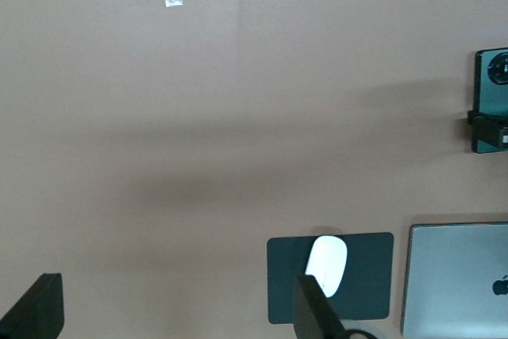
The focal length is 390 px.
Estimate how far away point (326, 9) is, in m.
0.557
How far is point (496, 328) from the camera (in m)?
0.662
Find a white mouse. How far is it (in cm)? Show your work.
Pixel: (327, 259)
Edge pixels: (307, 260), (344, 270)
Apparent size = √((344 − 307)² + (270 − 260)²) = 38 px
Actual size ≈ 6.2 cm
Depth = focal length × actual size / apparent size = 390 × 6.2 / 38 = 63.6 cm
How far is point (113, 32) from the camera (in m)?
0.567
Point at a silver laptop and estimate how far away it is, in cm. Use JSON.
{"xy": [464, 279], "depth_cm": 64.2}
